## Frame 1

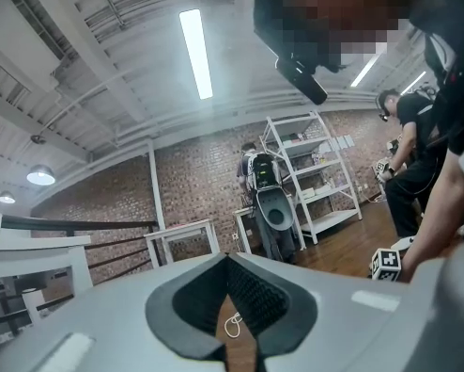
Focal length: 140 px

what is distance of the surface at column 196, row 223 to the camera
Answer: Approximately 1.50 m.
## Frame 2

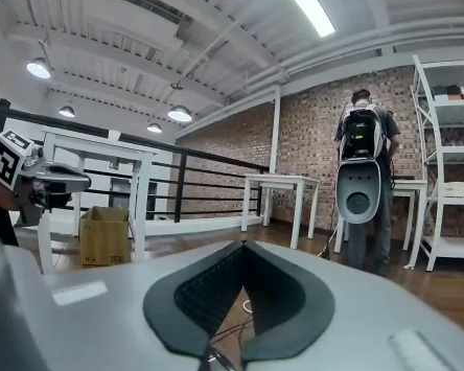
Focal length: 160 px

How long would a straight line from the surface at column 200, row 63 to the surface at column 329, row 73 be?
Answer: Around 2.28 m, point to point.
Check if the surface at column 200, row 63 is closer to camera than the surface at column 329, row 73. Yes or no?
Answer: no
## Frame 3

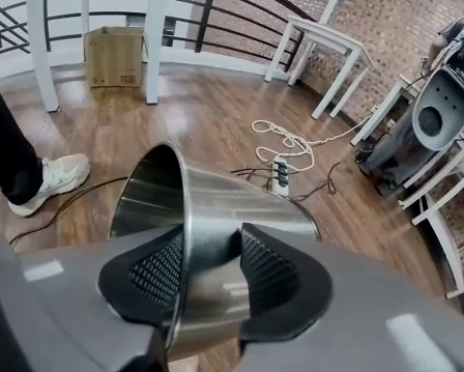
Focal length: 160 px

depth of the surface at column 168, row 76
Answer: That's 0.86 m.
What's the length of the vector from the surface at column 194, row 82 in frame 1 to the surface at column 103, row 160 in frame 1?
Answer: They're about 2.42 m apart.
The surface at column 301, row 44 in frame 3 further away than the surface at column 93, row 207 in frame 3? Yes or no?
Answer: yes
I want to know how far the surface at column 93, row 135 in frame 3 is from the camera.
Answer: 0.44 m from the camera.
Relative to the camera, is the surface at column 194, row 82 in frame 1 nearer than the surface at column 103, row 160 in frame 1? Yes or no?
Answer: yes
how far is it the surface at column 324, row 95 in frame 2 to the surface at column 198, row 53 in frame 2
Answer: It comes to 2.21 m.
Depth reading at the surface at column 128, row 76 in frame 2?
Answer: About 3.08 m.
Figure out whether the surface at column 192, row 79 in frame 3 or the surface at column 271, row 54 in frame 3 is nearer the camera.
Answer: The nearer one is the surface at column 192, row 79 in frame 3.
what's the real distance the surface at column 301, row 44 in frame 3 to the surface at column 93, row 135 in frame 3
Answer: I'd say 2.57 m.
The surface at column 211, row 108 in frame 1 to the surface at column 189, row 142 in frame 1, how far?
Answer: About 0.76 m apart.
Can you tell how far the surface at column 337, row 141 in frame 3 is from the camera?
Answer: 1.12 m or so.
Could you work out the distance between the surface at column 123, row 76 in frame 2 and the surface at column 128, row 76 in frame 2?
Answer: roughly 0.15 m
